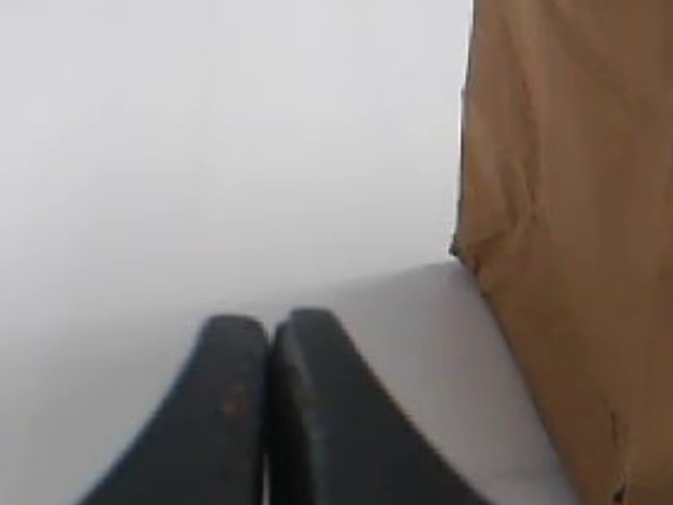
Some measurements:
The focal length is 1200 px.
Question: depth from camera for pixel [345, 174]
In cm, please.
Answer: Roughly 47.2 centimeters.

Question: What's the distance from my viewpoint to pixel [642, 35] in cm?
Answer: The depth is 26.3 centimeters.

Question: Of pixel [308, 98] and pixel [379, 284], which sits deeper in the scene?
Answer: The farther one is pixel [308, 98].

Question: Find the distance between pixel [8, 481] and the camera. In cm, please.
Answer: The depth is 35.0 centimeters.

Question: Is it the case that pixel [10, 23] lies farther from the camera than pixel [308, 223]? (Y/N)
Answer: Y

